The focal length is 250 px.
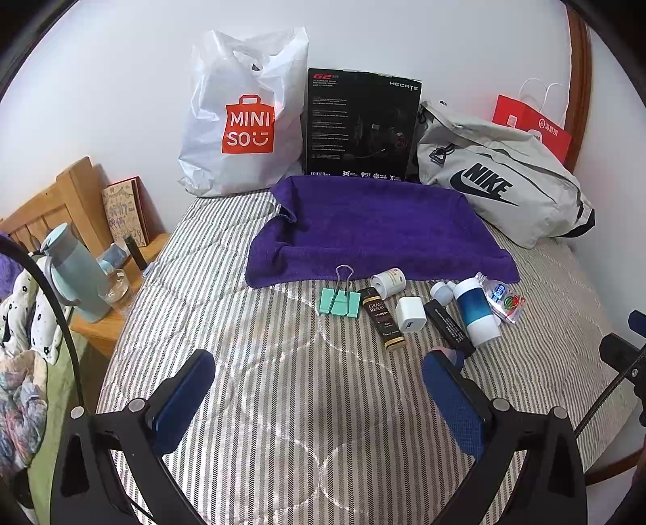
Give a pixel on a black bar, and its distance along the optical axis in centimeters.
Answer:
[448, 326], 24.1 centimeters

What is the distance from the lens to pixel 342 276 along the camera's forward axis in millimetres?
292

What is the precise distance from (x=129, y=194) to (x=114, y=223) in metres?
0.126

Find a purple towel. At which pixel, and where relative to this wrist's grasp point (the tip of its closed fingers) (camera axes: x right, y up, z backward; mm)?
(375, 226), offset (87, 117, -238)

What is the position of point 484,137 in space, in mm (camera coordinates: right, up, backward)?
(321, 277, -344)

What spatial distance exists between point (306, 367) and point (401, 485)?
14.2cm

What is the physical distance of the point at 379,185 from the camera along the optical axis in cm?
41.7

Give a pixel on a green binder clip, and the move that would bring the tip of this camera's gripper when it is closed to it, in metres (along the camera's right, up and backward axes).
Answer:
[339, 302], offset (0.021, 0.011, -0.131)

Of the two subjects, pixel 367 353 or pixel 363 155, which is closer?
pixel 367 353

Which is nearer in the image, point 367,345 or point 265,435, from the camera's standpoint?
point 265,435

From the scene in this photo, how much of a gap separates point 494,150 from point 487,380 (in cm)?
42.2

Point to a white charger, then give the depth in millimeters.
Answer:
(410, 315), 235 millimeters

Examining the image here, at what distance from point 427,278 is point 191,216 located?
1.318ft

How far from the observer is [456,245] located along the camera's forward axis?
348 millimetres

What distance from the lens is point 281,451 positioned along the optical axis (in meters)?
0.167

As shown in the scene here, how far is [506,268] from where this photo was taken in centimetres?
28.1

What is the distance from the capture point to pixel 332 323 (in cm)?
25.7

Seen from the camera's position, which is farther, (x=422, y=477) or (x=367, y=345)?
(x=367, y=345)

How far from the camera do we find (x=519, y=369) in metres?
0.206

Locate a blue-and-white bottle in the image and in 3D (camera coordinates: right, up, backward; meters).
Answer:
[477, 311], at (0.169, -0.033, -0.225)

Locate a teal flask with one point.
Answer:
[75, 274]

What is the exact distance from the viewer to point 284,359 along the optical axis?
228 millimetres

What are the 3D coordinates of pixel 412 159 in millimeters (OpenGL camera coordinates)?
(207, 267, -476)
